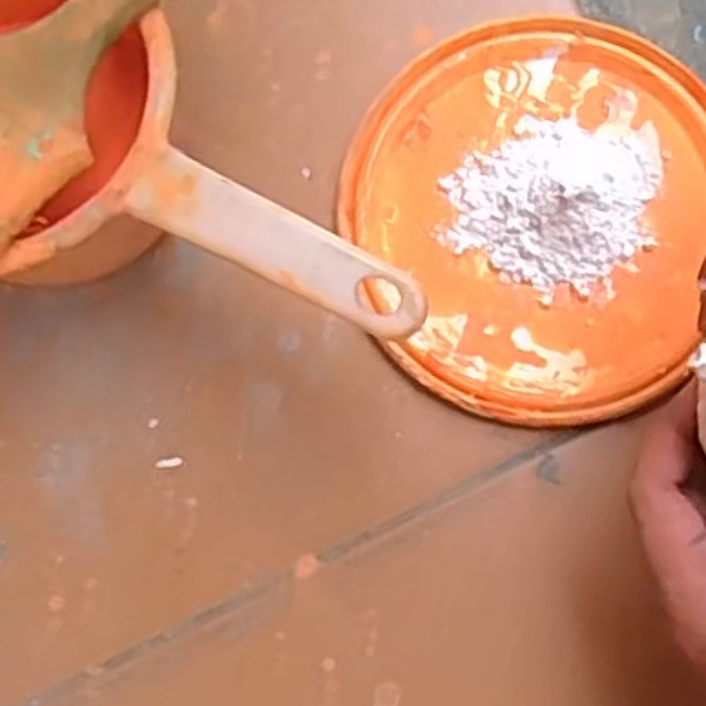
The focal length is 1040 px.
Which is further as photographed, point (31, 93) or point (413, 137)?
point (413, 137)

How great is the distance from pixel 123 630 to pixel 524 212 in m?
0.23

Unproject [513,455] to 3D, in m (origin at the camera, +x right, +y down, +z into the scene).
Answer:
(0.067, 0.042, 0.431)

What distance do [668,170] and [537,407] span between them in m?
0.12

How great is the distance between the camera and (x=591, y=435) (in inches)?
16.63

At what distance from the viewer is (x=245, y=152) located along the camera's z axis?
466mm

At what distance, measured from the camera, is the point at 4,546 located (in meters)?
0.46

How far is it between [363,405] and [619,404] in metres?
0.11

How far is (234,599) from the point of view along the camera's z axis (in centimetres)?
44.2

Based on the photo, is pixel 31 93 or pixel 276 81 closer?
pixel 31 93

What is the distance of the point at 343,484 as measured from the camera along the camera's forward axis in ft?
1.46

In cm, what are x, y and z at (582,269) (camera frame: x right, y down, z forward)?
(9.8, -3.5, 43.3)

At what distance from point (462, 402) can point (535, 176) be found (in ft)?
0.33

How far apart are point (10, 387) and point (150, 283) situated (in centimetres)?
6.9

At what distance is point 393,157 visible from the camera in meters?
0.45

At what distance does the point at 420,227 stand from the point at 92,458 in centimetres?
16.3

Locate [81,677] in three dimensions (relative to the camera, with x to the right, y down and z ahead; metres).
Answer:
(-0.101, 0.123, 0.446)

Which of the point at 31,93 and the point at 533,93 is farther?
the point at 533,93

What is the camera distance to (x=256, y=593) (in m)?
0.44

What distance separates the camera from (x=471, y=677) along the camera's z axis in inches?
16.57

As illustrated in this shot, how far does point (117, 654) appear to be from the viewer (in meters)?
0.45
